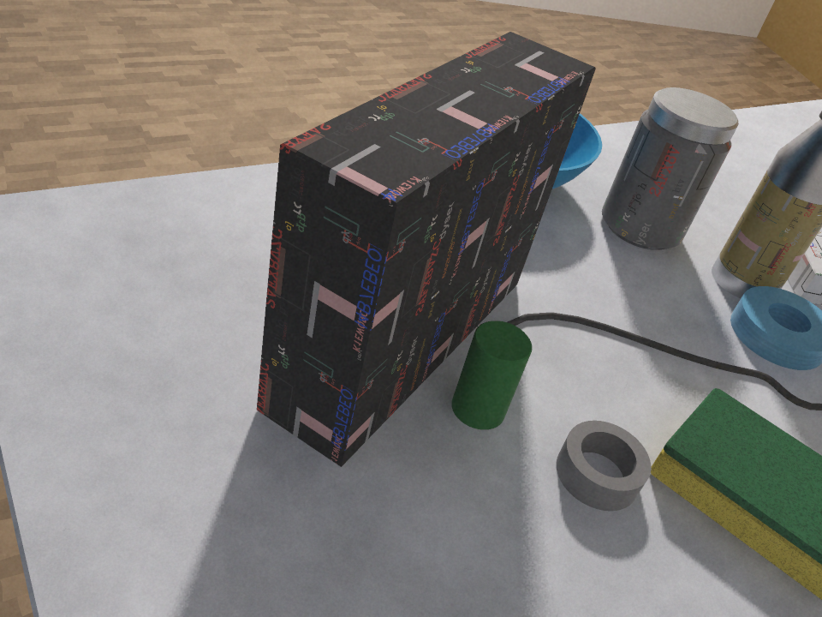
am i right that the jar at 669,168 is further from camera than the spot at 550,11
1) No 2) Yes
1)

How far off is the spot at 285,252 from the jar at 669,168?
1) 114.8 cm 2) 63.7 cm 3) 35.3 cm
3)

Camera distance of the spot at 285,252?
1) 10.3 cm 2) 64.2 cm 3) 34.9 cm 4) 19.0 cm
3)

How far back from the lens is the spot at 519,602?
1) 54.6 cm 2) 119.2 cm 3) 80.6 cm 4) 36.9 cm
4)

From the camera's viewpoint, is the spot at 564,293 closer in than the spot at 115,435?
1) Yes 2) No
2)

For this image, determine the depth of the spot at 484,379.
1) 21.5 cm 2) 42.2 cm
2)

In this picture, how far from the camera is the spot at 74,511?
1) 57.3 cm 2) 36.0 cm
2)

